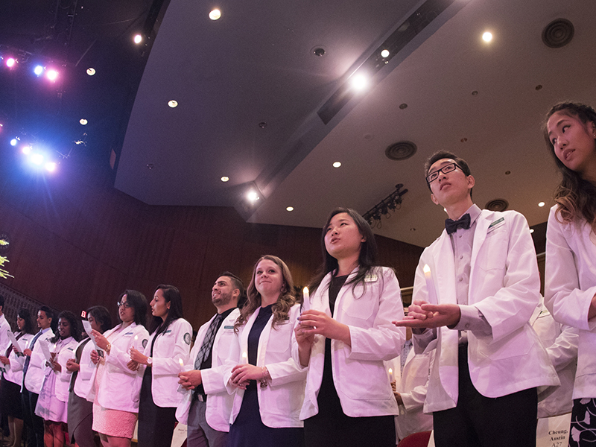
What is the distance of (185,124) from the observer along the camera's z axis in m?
8.16

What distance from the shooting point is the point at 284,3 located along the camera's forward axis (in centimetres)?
602

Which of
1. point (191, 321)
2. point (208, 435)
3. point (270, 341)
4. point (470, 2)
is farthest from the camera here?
point (191, 321)

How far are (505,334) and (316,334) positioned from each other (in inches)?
28.9

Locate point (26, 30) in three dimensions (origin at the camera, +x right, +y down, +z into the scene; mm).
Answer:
(-3773, -2686, 7346)

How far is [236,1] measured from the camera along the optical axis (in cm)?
599

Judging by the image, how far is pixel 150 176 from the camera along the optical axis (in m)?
9.57

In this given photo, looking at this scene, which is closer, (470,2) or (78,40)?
(470,2)

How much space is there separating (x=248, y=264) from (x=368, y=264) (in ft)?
27.8

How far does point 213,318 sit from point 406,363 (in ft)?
5.35

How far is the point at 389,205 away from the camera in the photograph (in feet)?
31.8

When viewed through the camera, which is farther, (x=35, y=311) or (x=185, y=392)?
(x=35, y=311)

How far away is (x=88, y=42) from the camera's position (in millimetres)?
7569

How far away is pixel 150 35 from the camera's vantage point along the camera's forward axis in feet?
22.2

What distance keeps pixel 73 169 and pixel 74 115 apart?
1.22 metres

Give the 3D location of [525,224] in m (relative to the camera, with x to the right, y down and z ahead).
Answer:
(0.81, 0.00, 1.78)

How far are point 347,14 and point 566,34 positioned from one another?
2704mm

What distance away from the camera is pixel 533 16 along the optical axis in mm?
5815

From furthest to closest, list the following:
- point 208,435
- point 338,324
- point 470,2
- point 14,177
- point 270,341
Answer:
point 14,177
point 470,2
point 208,435
point 270,341
point 338,324

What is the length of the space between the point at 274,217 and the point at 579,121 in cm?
910

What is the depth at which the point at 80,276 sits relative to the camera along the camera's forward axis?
9.18m

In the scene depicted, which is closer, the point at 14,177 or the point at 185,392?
the point at 185,392

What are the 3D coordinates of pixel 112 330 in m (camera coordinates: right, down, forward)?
(-1.72, 0.99, 4.85)
